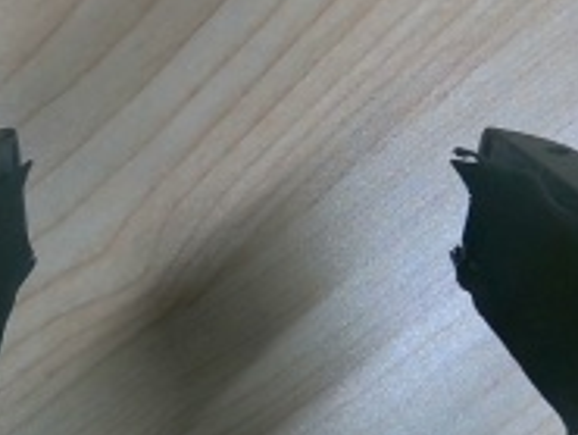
What is the range offset of point (542,39) behind point (520,198)? Use m.
Answer:
0.056
Estimate how far from the lens point (573,220) is. Use m.
Answer:
0.086
Compute the depth of point (417,151) in camera coordinates. Use m.
Answer:
0.145
